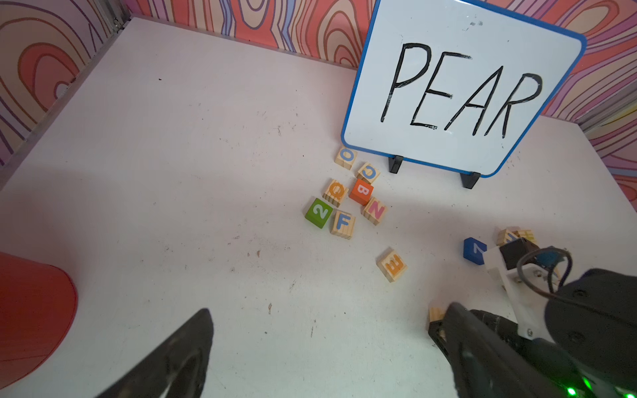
required lateral move for the whiteboard near <465, 67>	Right.
range to the plain blue cube near <474, 246>	35 cm.
the plain blue cube near <474, 246> left or right of hand	Right.
